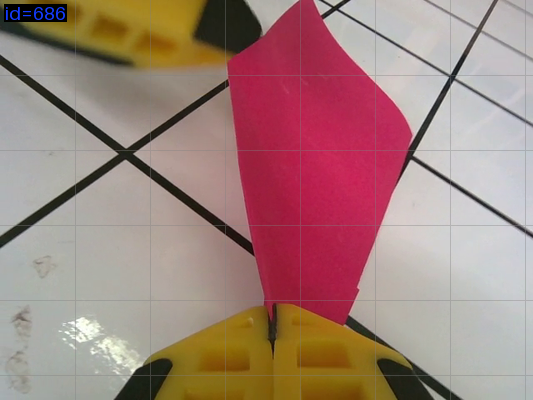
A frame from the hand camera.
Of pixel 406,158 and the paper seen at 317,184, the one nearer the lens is the paper seen at 317,184.
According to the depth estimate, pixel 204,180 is 5.4 inches from the camera.
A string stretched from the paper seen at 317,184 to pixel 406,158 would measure 2.5 inches.
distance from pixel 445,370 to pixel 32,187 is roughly 6.5 inches
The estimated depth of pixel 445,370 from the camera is 4.7 inches.
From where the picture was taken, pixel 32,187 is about 4.7 inches away.
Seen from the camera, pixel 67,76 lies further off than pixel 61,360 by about 2.2 inches.
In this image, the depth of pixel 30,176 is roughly 4.8 inches.
